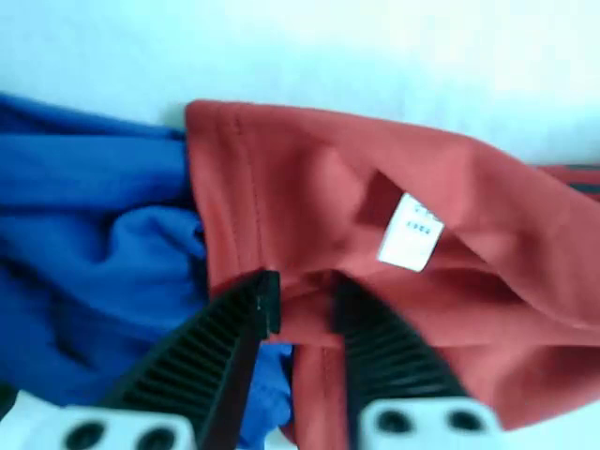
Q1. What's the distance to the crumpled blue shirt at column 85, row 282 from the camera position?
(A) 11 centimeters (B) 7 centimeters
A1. A

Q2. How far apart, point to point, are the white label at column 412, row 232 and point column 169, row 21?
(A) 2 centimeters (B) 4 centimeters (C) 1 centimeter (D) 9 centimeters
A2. D

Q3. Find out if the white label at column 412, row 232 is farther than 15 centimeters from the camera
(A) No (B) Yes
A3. A

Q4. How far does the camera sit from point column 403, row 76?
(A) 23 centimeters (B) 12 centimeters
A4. B

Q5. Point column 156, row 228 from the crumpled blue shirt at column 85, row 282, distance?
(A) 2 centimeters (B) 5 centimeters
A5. A

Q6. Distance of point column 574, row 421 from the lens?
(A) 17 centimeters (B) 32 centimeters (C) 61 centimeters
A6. A

